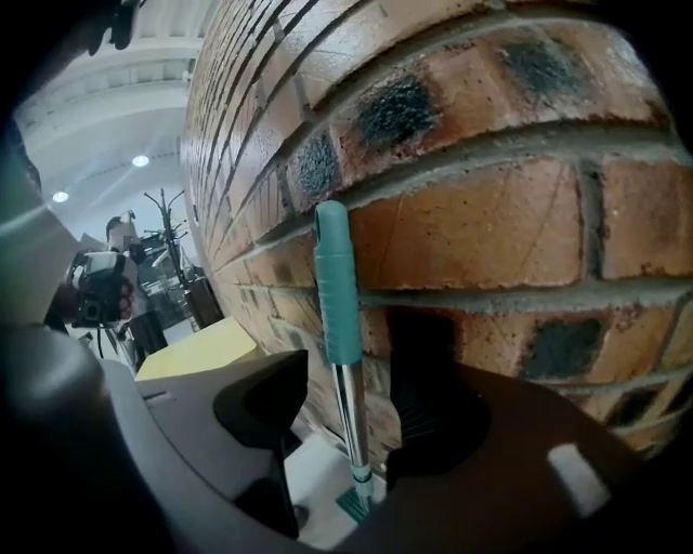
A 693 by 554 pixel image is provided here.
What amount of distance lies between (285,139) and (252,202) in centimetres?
9.8

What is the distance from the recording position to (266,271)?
20.8 cm

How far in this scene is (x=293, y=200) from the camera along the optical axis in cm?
12.1

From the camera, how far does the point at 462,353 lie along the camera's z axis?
73 mm

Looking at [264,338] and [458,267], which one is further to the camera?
[264,338]

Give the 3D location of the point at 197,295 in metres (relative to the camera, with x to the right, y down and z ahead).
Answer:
(-2.581, 0.370, 2.212)

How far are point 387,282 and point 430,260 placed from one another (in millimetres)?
28

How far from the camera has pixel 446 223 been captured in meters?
0.061

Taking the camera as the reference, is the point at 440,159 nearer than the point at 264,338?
Yes

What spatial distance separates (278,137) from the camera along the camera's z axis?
4.15 inches

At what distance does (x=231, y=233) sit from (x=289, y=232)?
0.232 m

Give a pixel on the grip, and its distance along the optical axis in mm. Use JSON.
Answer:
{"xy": [336, 281], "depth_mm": 94}

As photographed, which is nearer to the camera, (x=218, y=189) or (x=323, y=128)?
(x=323, y=128)

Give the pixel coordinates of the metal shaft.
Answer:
[350,422]

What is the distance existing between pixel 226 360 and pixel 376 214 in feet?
2.092

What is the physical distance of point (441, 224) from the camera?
0.063m

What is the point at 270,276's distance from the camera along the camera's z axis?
0.682 ft

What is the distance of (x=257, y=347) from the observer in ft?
1.657

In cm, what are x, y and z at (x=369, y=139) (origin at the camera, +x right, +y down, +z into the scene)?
(1.1, -6.7, 6.7)
